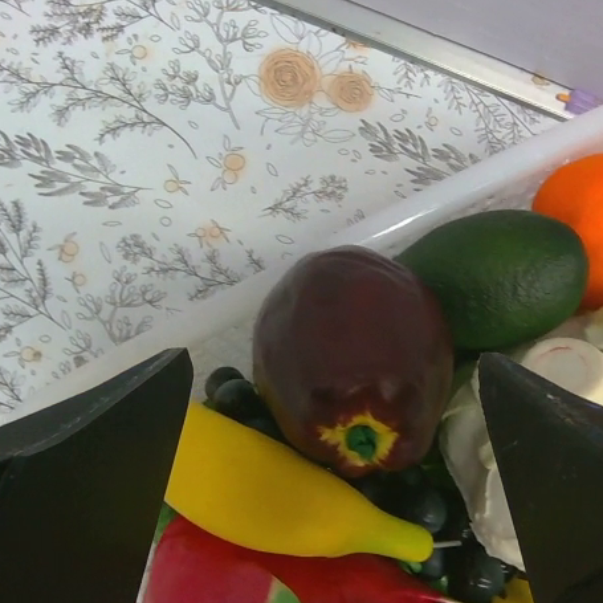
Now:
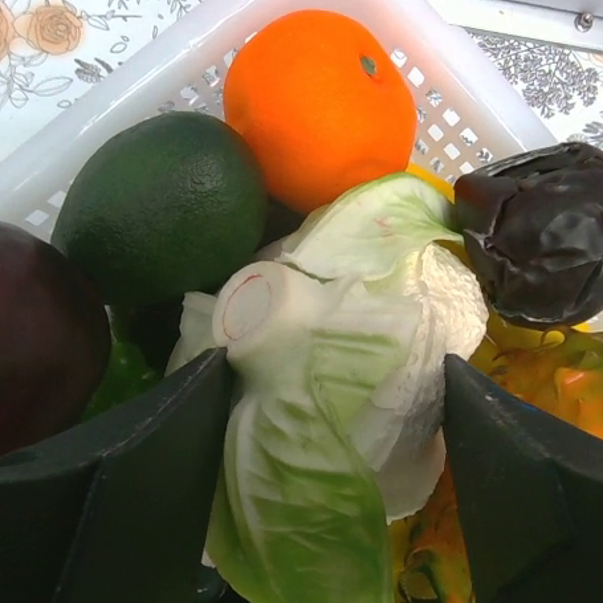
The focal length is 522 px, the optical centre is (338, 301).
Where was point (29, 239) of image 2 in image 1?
[423, 283]
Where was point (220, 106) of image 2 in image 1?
[529, 203]
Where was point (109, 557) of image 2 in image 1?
on the gripper
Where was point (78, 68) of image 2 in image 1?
[362, 126]
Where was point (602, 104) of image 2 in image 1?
out of view
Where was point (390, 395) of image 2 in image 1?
out of view
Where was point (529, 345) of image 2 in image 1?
out of view
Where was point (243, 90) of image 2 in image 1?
[570, 203]
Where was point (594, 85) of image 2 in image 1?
out of view
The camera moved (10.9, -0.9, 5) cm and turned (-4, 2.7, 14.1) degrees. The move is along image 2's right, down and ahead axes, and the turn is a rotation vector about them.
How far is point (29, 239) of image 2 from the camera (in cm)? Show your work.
Same point in image 1: (423, 283)
Lens distortion: small
Corrected for the turn = (423, 283) rotated by (4, -2.7, -14.1) degrees = (387, 230)
Parallax in x = 387 − 29 = 358 px
Pixels from centre = 387 − 338 = 49 px
Depth = (focal length × move right − pixels from centre × move ahead) / parallax = (522 × 10.9 − 49 × 5) / 358 = (5689.8 − 245) / 358 = 5444.8 / 358 = 15.2 cm
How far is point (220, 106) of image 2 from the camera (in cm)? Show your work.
Same point in image 1: (529, 203)
Lens distortion: small
Corrected for the turn = (529, 203) rotated by (4, -2.7, -14.1) degrees = (471, 126)
Parallax in x = 471 − 220 = 251 px
Pixels from centre = 471 − 338 = 133 px
Depth = (focal length × move right − pixels from centre × move ahead) / parallax = (522 × 10.9 − 133 × 5) / 251 = (5689.8 − 665) / 251 = 5024.8 / 251 = 20.0 cm
